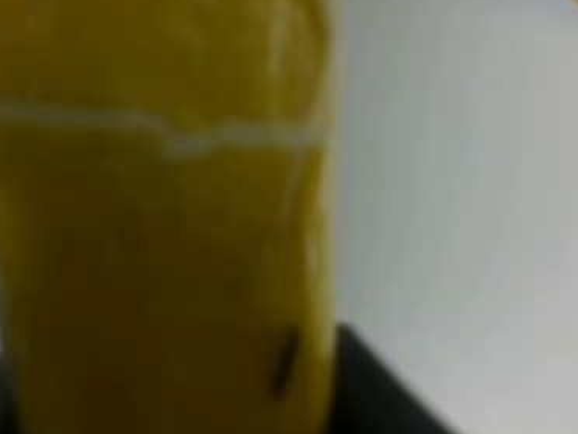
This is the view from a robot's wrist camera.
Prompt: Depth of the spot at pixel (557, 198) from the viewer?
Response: Around 28.8 cm.

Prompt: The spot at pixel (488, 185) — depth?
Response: Around 28.9 cm.

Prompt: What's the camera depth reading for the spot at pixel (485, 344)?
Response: Around 30.0 cm.

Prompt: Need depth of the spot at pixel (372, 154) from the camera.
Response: Around 28.9 cm.

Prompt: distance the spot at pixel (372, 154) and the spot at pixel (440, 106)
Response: Around 2.5 cm.

